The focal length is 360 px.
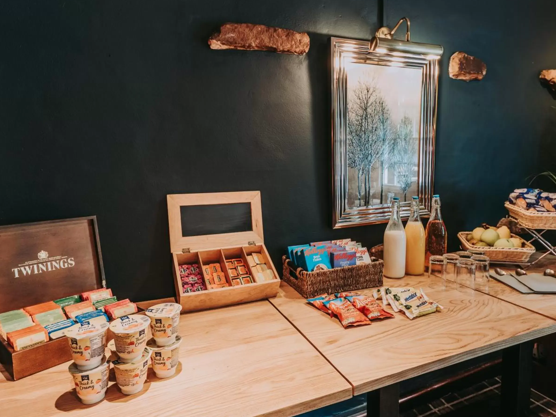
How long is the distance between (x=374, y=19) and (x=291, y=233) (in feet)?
3.84

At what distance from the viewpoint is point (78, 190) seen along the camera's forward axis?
1446 millimetres

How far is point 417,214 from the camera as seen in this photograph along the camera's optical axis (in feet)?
5.69

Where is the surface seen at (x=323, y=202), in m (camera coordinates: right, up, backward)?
(0.24, 0.03, -1.83)

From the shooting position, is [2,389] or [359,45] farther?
[359,45]

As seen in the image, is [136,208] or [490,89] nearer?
[136,208]

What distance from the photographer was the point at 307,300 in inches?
58.4

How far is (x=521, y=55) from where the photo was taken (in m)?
2.20

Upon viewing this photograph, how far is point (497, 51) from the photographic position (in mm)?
2122

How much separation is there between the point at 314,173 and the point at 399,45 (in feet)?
2.29

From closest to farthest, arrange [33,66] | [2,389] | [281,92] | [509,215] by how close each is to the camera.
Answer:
[2,389] → [33,66] → [281,92] → [509,215]

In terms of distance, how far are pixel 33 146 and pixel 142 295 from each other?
71 cm

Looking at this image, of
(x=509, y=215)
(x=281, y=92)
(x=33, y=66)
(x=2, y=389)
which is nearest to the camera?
(x=2, y=389)

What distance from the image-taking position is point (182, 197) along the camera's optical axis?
157 centimetres

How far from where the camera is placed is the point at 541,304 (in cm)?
135

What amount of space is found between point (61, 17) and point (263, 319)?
1.34m

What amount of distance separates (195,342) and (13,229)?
717mm

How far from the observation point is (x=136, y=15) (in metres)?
1.46

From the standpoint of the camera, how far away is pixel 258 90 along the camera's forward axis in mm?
1647

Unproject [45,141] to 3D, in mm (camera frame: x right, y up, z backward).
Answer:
(-866, 253, -1392)

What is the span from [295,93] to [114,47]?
0.78m

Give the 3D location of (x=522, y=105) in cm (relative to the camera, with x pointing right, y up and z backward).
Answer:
(158, 66, -224)

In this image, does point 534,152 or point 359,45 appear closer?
point 359,45
